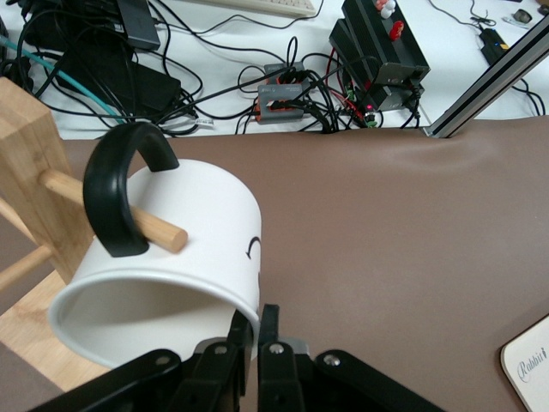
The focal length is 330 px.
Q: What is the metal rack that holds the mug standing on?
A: The rack is wooden, not metal
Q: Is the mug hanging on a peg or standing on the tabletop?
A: Hanging on a peg
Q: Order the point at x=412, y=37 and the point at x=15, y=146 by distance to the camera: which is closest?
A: point at x=15, y=146
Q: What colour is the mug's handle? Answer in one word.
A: Black
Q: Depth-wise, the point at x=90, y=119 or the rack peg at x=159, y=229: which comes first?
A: rack peg at x=159, y=229
